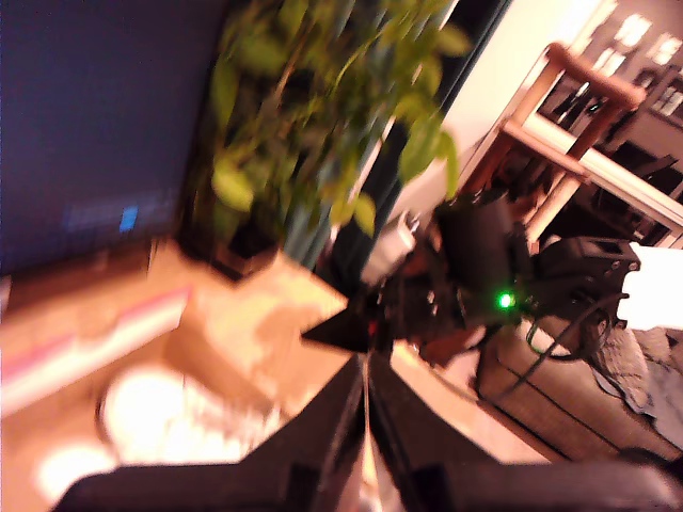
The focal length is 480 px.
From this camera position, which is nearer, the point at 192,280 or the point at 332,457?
the point at 332,457

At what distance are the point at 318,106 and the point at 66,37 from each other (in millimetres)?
331

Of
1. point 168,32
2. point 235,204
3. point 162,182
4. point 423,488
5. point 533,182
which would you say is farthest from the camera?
point 533,182

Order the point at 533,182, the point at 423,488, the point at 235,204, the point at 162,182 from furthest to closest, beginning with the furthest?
the point at 533,182 > the point at 235,204 > the point at 162,182 > the point at 423,488

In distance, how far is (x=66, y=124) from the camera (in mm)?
356

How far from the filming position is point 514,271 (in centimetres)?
40.0

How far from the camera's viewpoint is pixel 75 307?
52.7 cm

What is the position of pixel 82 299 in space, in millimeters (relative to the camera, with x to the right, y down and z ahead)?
(-301, 37, 541)

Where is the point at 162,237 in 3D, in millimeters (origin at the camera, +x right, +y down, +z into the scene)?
(-206, -31, 524)

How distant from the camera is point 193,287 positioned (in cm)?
63.9

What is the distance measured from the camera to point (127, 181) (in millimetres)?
437

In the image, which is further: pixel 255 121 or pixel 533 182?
pixel 533 182

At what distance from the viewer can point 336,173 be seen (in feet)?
2.309

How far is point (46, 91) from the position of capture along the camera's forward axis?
1.081 ft

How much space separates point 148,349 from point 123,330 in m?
0.054

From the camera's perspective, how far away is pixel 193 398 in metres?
0.455

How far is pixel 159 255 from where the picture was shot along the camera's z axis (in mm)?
658

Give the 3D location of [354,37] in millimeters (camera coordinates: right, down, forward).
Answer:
(2, -282, 597)

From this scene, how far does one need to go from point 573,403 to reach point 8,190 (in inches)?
71.01

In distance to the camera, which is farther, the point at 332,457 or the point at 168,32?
the point at 168,32

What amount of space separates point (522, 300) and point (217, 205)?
1.214 feet

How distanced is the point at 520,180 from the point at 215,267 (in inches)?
65.99

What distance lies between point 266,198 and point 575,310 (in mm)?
430
